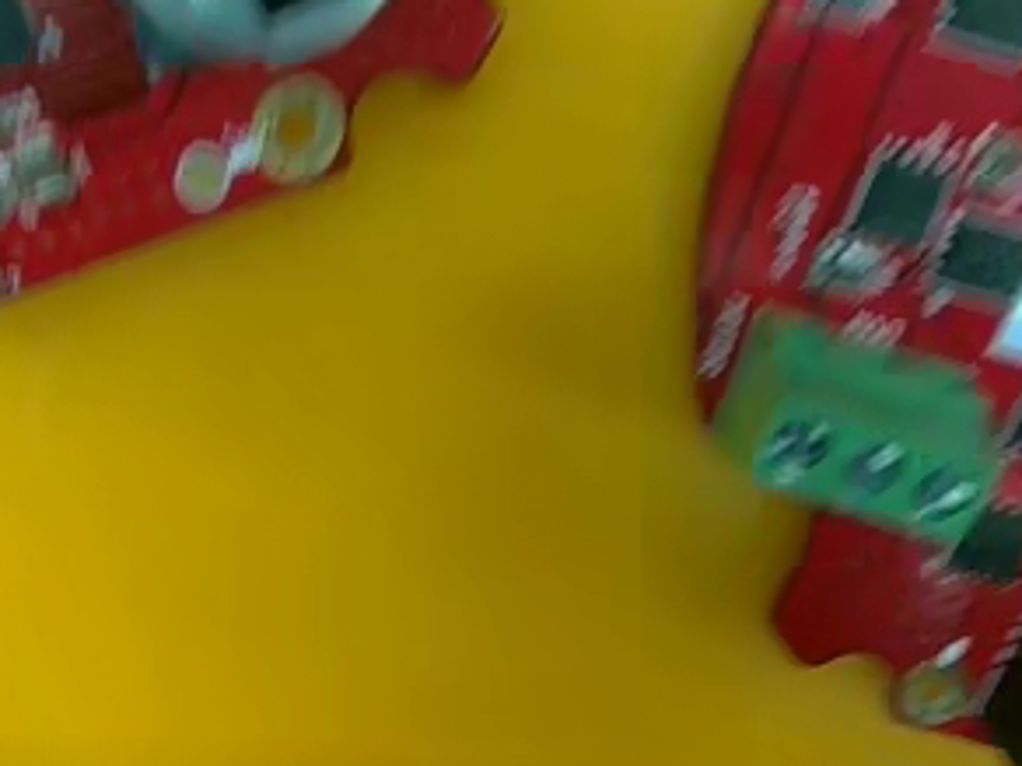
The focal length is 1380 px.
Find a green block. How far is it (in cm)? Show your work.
Position in the image: (796, 407)
Edges: (731, 387), (998, 470)
Apparent size = sqrt((998 - 731)^2 + (470 - 387)^2) = 280 px
True size: about 1.8 cm
Distance from the camera = focal length * true size / apparent size = 1380 * 1.8 / 280 = 8.9 cm
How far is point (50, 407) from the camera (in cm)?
10.6
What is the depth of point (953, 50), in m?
0.091
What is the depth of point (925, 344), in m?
0.099
